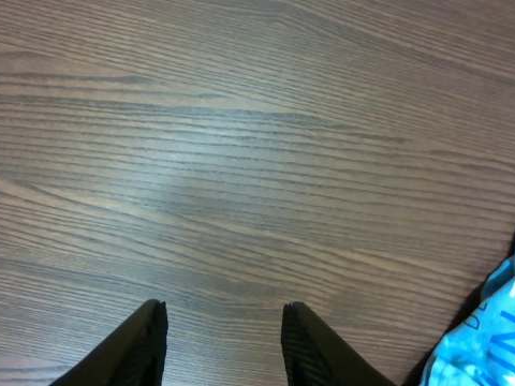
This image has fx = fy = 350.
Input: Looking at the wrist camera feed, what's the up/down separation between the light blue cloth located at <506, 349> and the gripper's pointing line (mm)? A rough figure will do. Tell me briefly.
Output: Estimate: 191 mm down.
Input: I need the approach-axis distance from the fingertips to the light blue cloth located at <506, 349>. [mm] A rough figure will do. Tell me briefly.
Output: 158 mm ahead.
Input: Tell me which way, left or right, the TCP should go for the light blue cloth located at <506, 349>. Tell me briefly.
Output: From what I can see, right.
